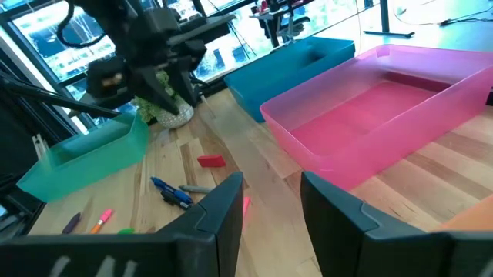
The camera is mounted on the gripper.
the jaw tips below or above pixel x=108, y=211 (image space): Above
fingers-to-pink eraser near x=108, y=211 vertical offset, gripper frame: Down: 20.4 cm
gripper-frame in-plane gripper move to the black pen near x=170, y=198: Left: 13.5 cm / down: 16.5 cm
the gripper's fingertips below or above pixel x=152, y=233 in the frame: Above
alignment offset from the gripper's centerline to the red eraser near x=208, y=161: Left: 8.4 cm / down: 12.8 cm
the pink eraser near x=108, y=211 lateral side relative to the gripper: Left
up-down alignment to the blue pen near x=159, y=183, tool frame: Down: 16.0 cm
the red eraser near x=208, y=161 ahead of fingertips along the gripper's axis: 28.7 cm
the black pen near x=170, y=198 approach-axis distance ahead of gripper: 23.0 cm
